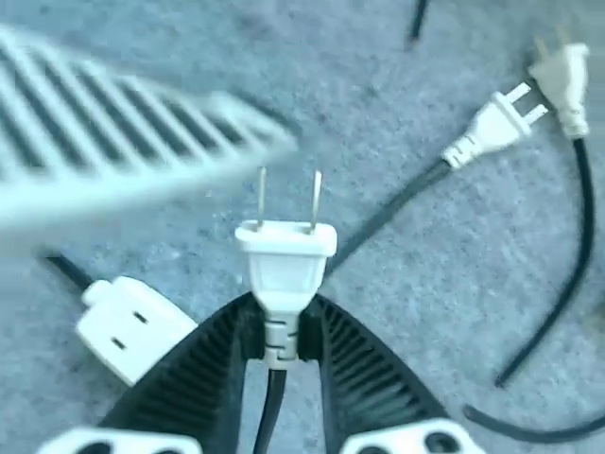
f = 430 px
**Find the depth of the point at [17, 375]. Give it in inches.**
6.6 inches

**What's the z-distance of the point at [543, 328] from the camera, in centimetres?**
18.5 centimetres

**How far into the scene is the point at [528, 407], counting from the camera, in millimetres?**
179 millimetres

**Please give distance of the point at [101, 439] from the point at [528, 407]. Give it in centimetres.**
17.0 centimetres

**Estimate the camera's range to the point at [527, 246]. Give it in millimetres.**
191 millimetres

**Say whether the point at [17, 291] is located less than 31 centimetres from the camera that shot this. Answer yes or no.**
yes

